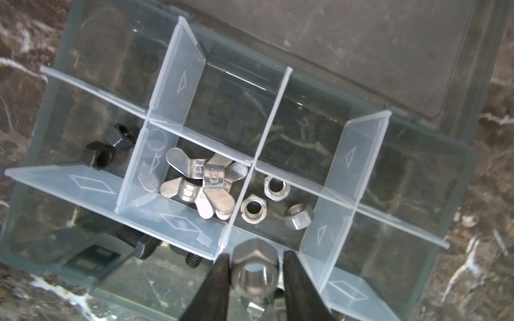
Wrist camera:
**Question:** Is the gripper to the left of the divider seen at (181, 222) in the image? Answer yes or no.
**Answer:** No.

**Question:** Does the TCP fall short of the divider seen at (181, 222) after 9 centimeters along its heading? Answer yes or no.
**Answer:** No.

